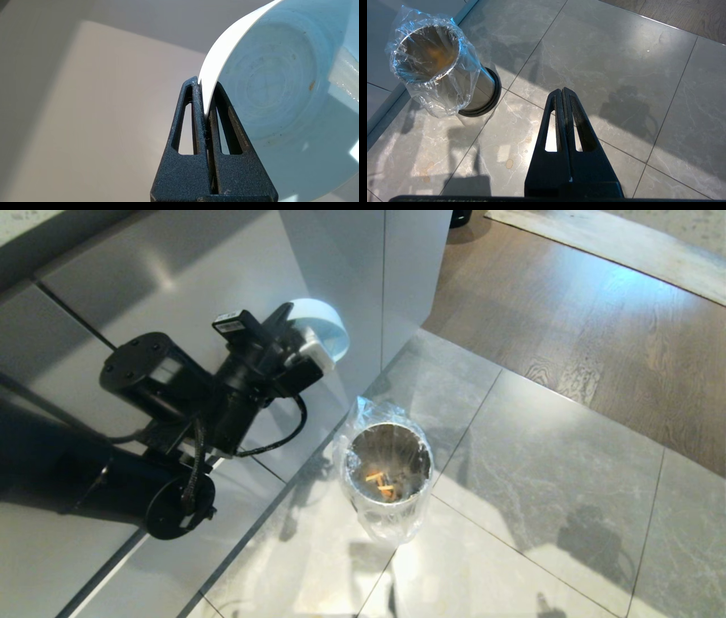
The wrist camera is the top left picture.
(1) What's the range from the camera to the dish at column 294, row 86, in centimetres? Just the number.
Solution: 16.5
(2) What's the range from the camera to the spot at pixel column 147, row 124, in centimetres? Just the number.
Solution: 16.3
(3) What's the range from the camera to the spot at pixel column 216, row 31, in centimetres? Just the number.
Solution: 24.0
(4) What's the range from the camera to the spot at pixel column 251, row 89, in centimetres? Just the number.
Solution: 16.1
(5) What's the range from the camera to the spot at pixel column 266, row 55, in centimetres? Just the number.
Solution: 15.4
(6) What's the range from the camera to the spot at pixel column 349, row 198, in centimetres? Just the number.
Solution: 21.8
